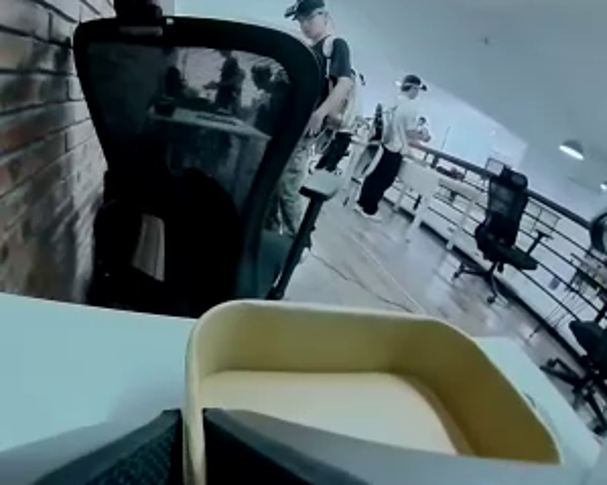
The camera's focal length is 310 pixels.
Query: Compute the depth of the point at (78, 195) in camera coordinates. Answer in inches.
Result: Roughly 27.1 inches.
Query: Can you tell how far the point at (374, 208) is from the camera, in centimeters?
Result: Roughly 392.7 centimeters.
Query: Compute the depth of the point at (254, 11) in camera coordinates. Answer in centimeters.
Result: Roughly 335.7 centimeters.
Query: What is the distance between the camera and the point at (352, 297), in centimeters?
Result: Roughly 206.1 centimeters.
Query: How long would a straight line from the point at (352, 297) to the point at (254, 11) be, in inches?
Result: Roughly 139.5 inches.
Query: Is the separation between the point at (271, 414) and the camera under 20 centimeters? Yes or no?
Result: Yes.
